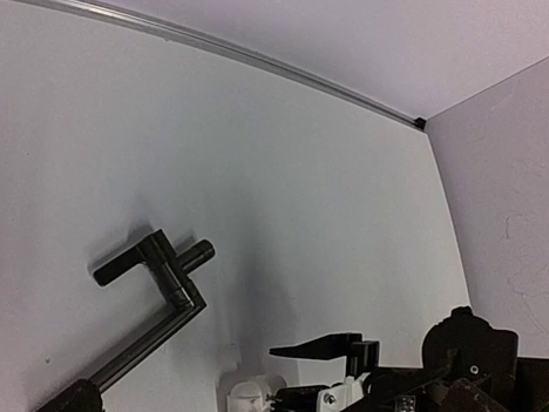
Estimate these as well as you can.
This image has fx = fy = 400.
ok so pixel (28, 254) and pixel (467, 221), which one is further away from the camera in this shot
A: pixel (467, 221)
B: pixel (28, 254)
A
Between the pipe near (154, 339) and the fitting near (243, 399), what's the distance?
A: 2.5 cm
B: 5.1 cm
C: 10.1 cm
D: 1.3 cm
C
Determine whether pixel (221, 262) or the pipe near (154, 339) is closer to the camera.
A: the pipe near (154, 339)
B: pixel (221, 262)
A
